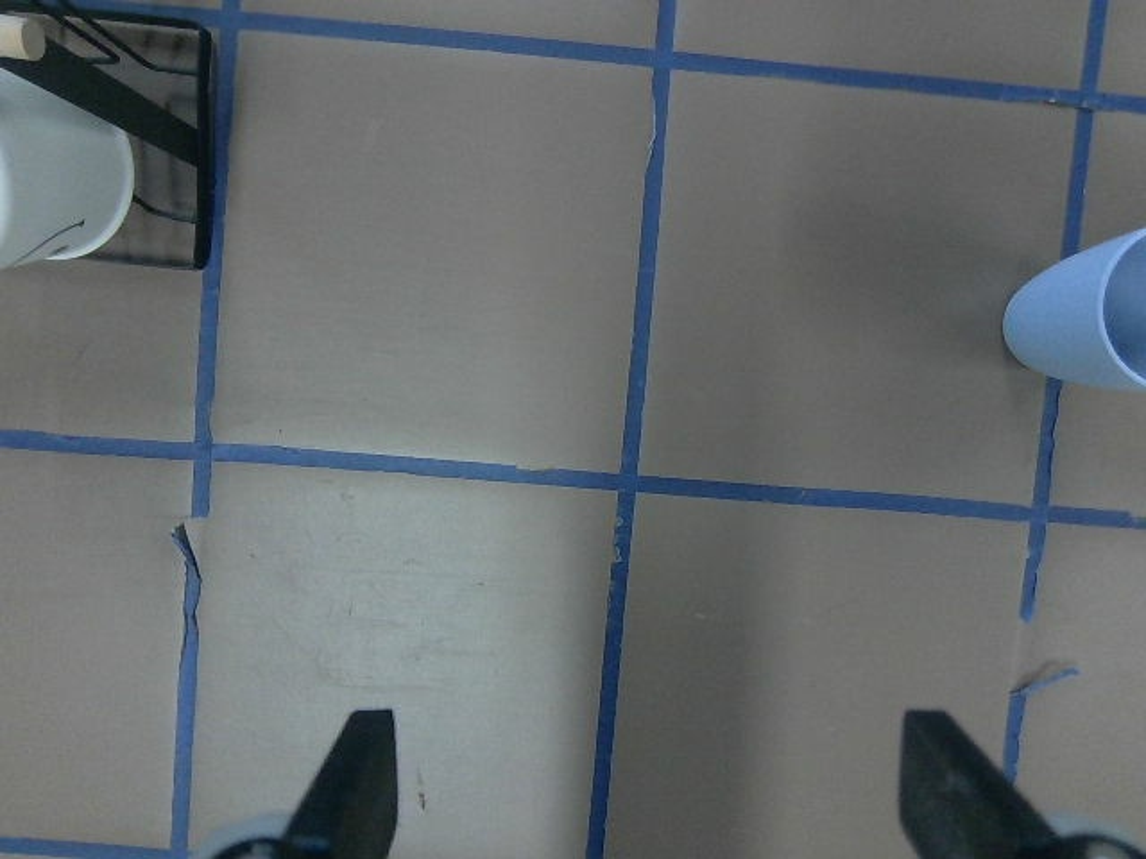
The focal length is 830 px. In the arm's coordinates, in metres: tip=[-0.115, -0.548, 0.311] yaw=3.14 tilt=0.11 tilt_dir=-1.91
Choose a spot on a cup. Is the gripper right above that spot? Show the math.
Cup: at (1077, 321)
Where the gripper would land: (584, 528)
Error right in the image ≈ 0.235 m
Error up in the image ≈ 0.104 m
Image right, in the arm's axes = (cos(yaw), sin(yaw)) = (cos(3.14), sin(3.14)) = (-1.000, 0.002)
Image up, in the arm's axes = (-sin(yaw), cos(yaw)) = (-0.002, -1.000)
Move = error right * image right + error up * image up = 0.235 * (-1.000, 0.002) + 0.104 * (-0.002, -1.000) = (-0.235, -0.104) m
Goal = tip + move = (-0.115, -0.548) + (-0.235, -0.104) = (-0.350, -0.652) m
Distance to move = sqrt((-0.235)^2 + (-0.104)^2) = 0.257 m
Lined up (within 0.02 m)? 0.257 >= 0.02, so no
